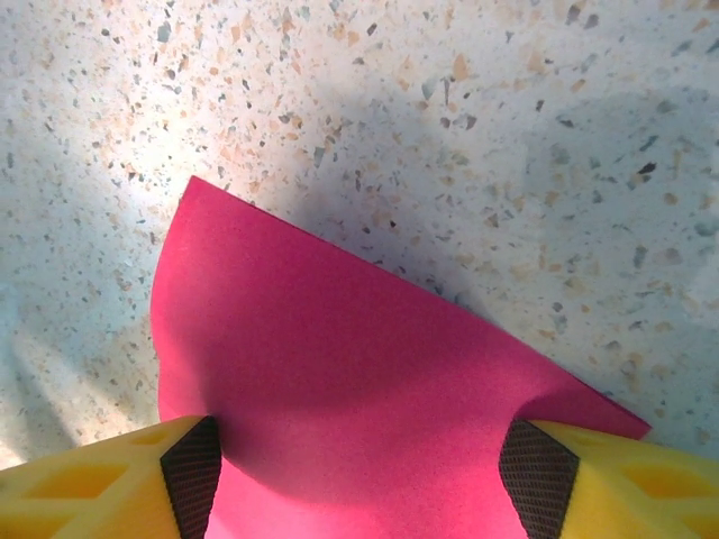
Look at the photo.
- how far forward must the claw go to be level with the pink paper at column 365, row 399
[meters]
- 0.007 meters in the pointing direction.
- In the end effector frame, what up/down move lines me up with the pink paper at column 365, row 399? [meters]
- Approximately 0.004 meters up.
